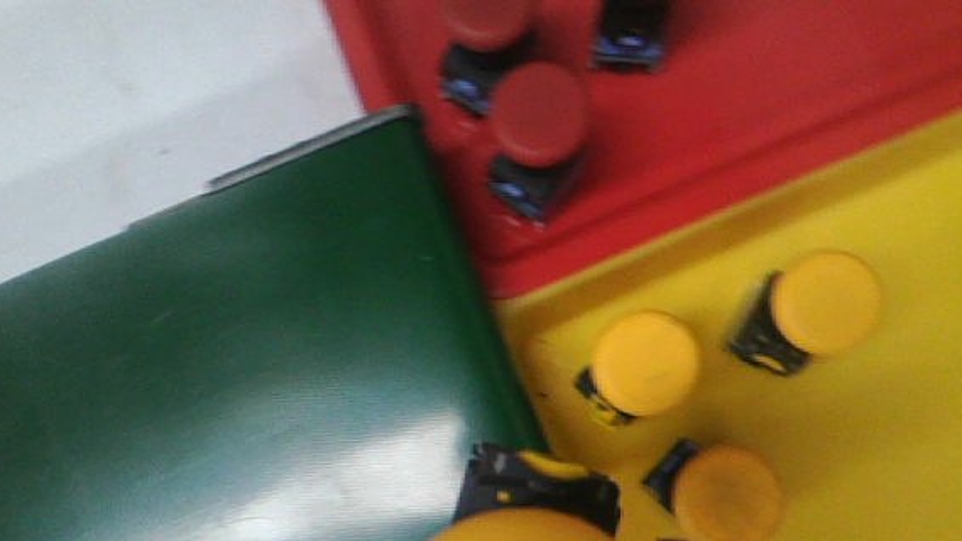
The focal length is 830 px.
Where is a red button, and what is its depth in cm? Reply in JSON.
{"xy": [540, 114], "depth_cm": 29.7}
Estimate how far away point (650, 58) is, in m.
0.36
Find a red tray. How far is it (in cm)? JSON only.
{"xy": [770, 92], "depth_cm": 37.5}
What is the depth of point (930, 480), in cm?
36.1
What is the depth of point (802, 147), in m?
0.34
